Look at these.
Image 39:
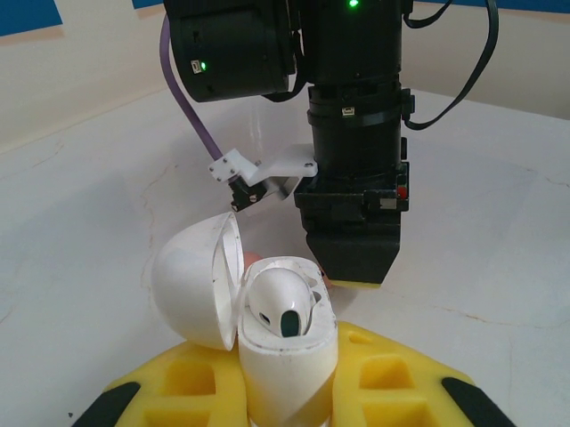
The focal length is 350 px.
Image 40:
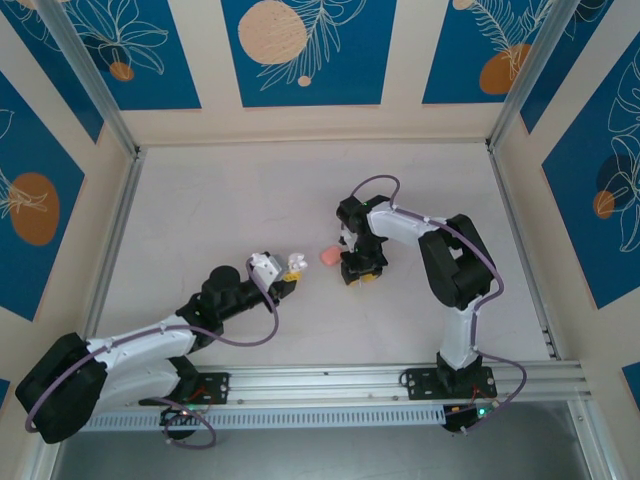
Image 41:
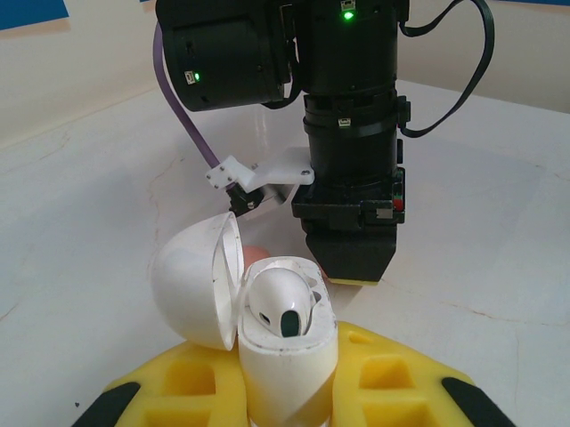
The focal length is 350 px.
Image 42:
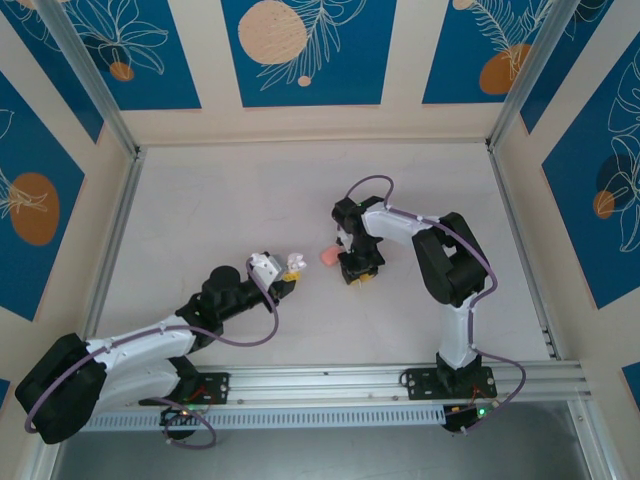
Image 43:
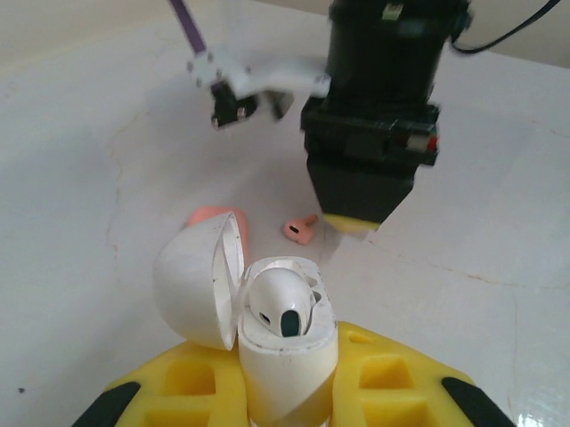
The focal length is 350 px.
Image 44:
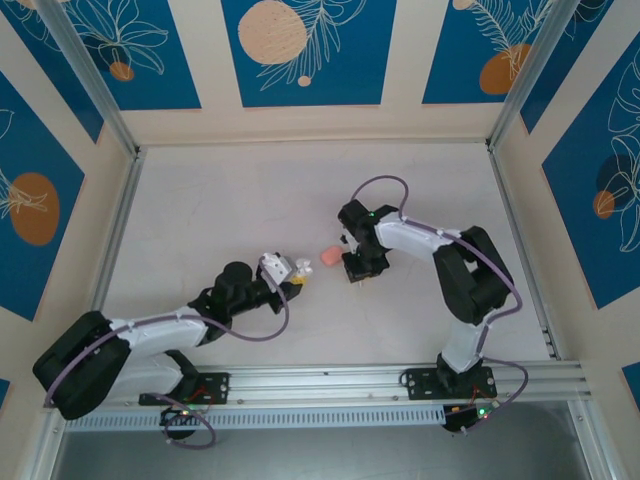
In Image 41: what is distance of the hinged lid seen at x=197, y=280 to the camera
2.5 inches

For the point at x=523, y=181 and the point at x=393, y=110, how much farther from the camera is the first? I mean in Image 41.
7.2 inches

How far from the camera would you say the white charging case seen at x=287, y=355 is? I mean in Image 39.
2.4 inches

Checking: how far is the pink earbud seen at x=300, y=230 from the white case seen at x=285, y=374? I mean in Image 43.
7.6 inches

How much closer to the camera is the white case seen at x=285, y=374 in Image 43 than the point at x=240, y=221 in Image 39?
11.6 inches

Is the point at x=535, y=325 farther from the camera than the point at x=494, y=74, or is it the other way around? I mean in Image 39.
The point at x=494, y=74

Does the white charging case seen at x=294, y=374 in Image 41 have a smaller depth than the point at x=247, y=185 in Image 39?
Yes

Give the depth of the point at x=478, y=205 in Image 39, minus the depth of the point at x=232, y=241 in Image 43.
11.0 inches

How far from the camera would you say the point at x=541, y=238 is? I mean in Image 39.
12.9 inches

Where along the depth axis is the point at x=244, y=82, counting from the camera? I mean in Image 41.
7.5 inches

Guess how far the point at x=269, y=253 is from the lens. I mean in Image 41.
12.4 inches

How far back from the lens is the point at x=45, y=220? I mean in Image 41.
14.0 inches

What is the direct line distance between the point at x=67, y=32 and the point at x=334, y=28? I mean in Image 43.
21.0 inches

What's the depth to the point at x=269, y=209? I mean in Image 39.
14.6 inches

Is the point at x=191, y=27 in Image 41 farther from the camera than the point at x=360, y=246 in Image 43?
No

